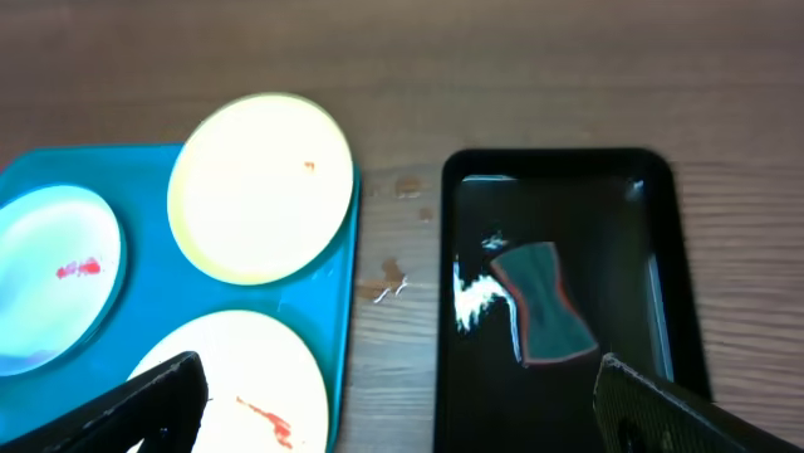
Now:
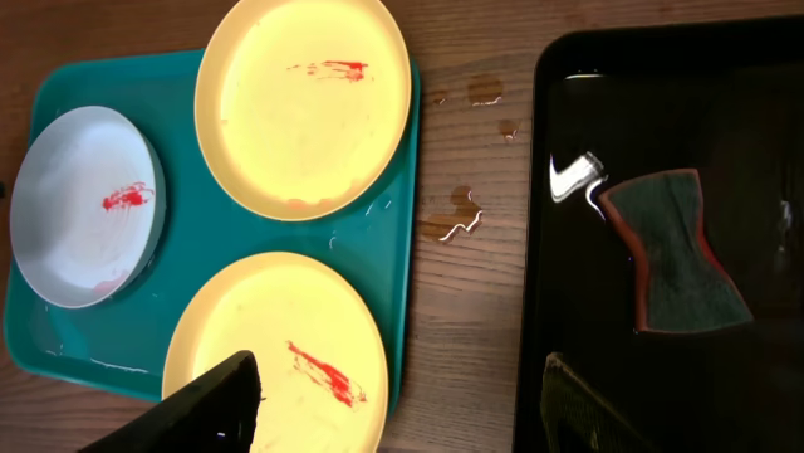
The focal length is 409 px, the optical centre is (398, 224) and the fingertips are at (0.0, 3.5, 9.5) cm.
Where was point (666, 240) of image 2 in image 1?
[535, 292]
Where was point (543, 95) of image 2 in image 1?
[449, 190]
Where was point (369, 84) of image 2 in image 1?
[319, 179]
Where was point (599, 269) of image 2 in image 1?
[494, 318]
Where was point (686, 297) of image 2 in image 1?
[551, 333]
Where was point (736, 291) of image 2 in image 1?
[584, 326]
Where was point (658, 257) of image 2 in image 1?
[532, 304]
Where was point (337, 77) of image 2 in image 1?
[293, 172]
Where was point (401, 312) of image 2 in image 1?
[340, 361]
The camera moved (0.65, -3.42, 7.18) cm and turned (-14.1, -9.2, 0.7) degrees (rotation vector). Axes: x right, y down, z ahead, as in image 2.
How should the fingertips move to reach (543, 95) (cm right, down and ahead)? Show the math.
In image 1: (449, 190)
Lens distortion: small, but the point shifts too little to triangulate reliably
Depth ≈ 27.0 cm
Right of the camera = (x − centre x) × depth / focal length = (543 − 398) × 27.0 / 409 = 9.6 cm
Down from the camera = (y − centre y) × depth / focal length = (95 − 224) × 27.0 / 409 = -8.5 cm
Offset = (right, down, depth) − fingertips = (9.6, -8.5, 27.0) − (0.0, 3.5, 9.5) = (9.6, -12.0, 17.5) cm
Between the fingers? no
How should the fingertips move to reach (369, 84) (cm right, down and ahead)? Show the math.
In image 1: (319, 179)
Lens distortion: small
Without the rotation = (319, 179) rotated by (14.1, 9.2, -0.7) degrees = (382, 74)
Disparity in x = 382 − 369 = 13 px
Pixels from centre = 382 − 398 = -16 px
Depth = (focal length × move right − pixels from centre × move ahead) / disparity = (409 × 0.65 − (-16) × 7.18) / 13 = (265.85 − (-114.88)) / 13 = 380.73 / 13 = 29.3 cm
Right of the camera = (x − centre x) × depth / focal length = (369 − 398) × 29.3 / 409 = -2.1 cm
Down from the camera = (y − centre y) × depth / focal length = (84 − 224) × 29.3 / 409 = -10.0 cm
Offset = (right, down, depth) − fingertips = (-2.1, -10.0, 29.3) − (0.0, 3.5, 9.5) = (-2.1, -13.5, 19.8) cm
Between the fingers? no
